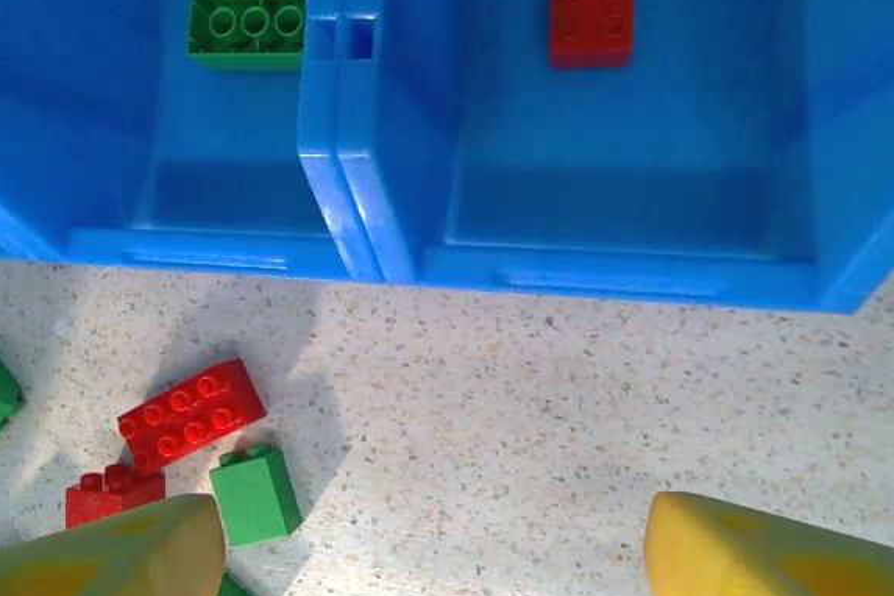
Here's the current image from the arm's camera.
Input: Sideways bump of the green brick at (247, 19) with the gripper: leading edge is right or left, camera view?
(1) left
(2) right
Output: 1
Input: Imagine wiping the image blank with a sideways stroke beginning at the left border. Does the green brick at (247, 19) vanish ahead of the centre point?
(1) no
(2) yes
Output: 2
